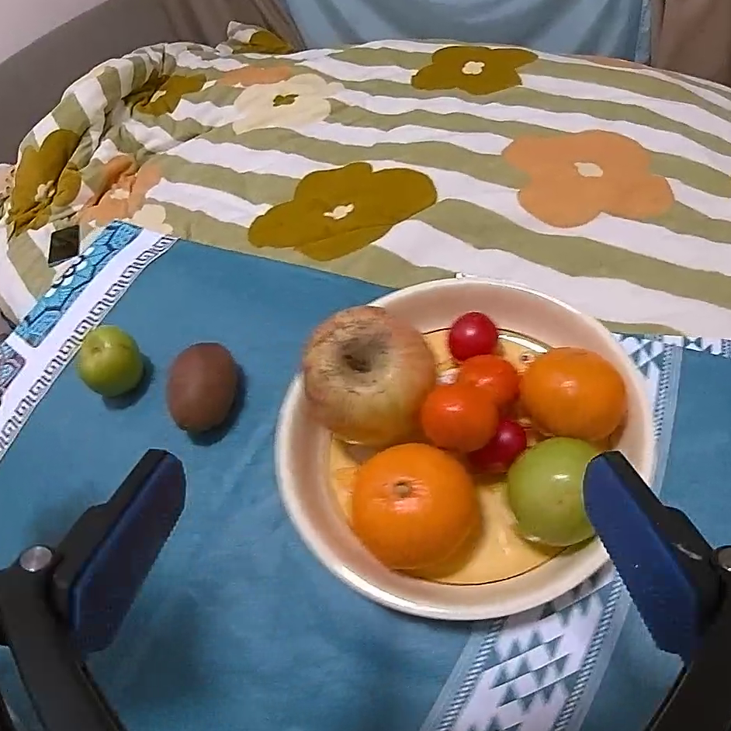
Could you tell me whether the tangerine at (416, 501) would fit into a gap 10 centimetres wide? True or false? True
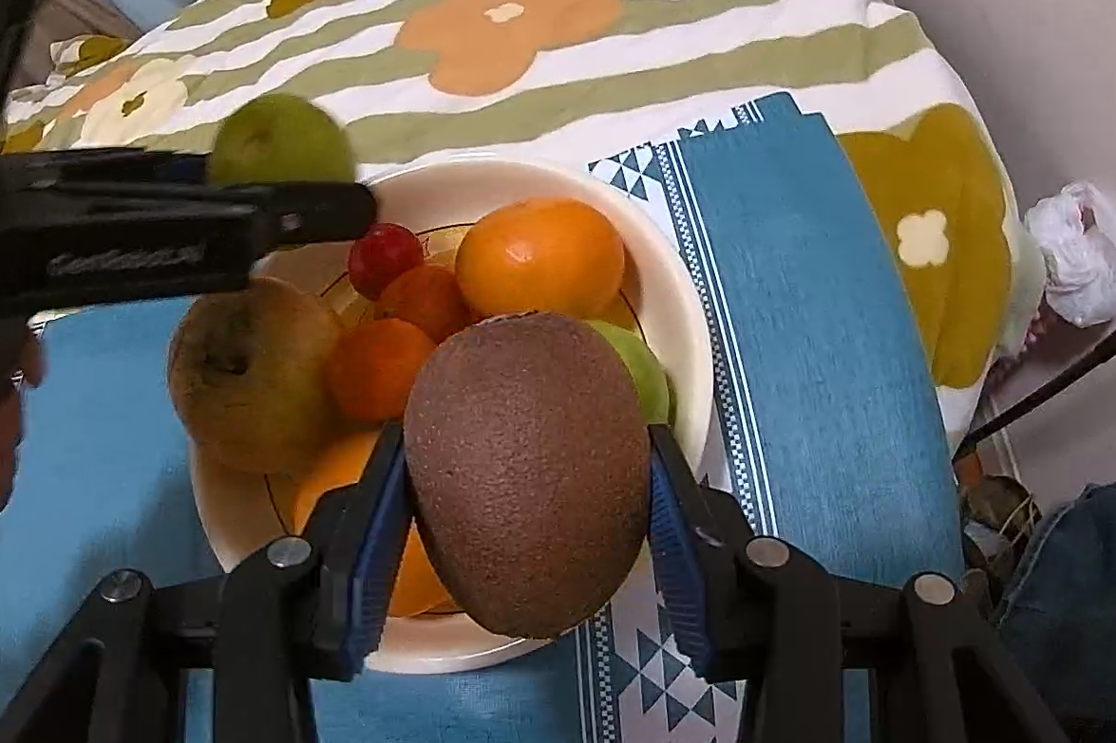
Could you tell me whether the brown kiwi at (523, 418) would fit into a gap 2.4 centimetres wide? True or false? False
